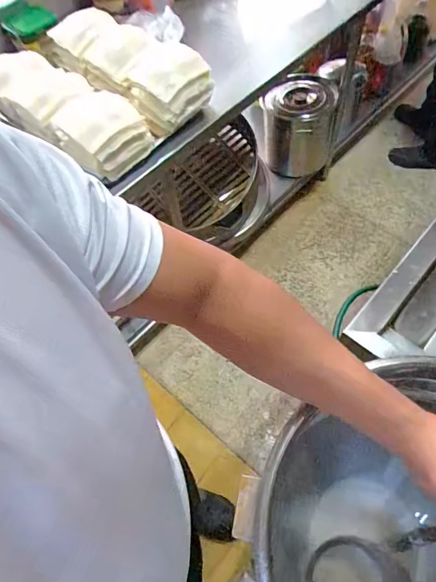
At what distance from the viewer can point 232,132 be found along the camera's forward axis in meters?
1.541

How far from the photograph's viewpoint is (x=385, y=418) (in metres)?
0.340

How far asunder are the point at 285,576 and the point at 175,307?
0.469 metres

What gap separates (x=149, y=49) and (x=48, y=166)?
3.063 ft

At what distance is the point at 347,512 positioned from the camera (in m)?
0.597

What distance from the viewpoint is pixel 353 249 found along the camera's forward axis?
5.952ft

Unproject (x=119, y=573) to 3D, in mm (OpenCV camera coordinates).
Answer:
(-71, 204, 282)

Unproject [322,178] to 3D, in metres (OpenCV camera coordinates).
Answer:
(0.570, -0.610, 2.119)

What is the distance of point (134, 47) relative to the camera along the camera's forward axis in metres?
1.035

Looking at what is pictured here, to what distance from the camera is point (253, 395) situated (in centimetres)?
146.3

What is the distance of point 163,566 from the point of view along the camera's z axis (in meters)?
0.346

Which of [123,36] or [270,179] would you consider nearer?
[123,36]

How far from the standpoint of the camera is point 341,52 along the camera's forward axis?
6.280 feet

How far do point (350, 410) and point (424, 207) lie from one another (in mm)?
1900

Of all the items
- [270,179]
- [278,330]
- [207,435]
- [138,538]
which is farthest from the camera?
[270,179]

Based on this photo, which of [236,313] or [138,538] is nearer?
[138,538]

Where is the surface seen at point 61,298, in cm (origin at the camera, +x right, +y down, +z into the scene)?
(-9.5, 0.5, 23.7)

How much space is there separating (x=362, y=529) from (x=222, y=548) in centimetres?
84.8

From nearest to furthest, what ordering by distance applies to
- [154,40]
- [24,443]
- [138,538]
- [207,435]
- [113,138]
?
1. [24,443]
2. [138,538]
3. [113,138]
4. [154,40]
5. [207,435]

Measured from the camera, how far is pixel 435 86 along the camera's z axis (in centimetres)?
193.8

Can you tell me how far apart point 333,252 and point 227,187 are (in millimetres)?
656

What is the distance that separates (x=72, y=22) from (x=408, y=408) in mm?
1211

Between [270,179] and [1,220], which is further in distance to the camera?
[270,179]
